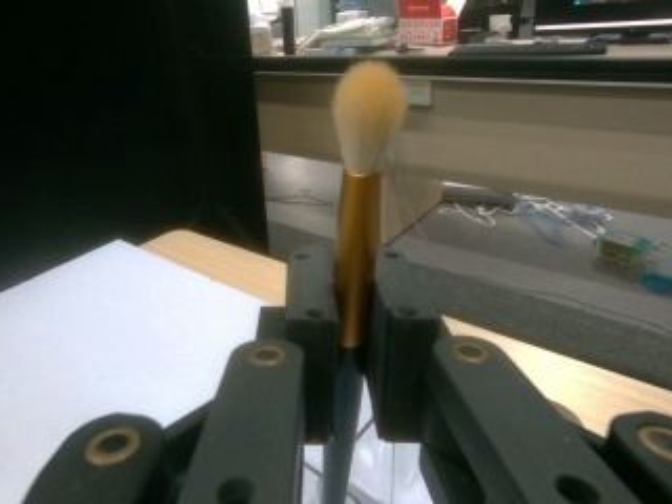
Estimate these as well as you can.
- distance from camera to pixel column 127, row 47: 1.2 m
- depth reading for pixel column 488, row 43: 1.6 m
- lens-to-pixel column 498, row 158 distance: 1.5 m
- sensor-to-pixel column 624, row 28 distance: 1.5 m
